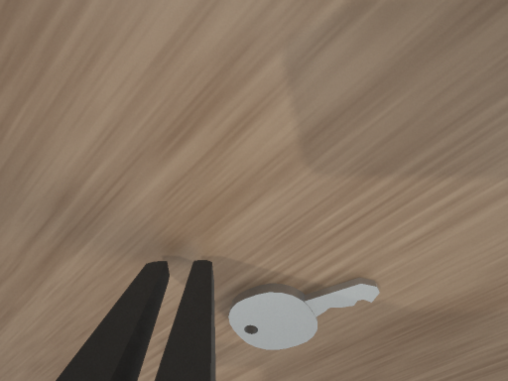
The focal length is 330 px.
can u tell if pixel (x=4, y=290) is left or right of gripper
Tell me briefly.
From the hand's current position, pixel (x=4, y=290) is to the left.
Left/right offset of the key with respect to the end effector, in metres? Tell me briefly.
Measured sideways from the fingers, the position of the key is 0.028m to the right.
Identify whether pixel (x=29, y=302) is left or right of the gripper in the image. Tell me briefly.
Measured against the claw, pixel (x=29, y=302) lies left.
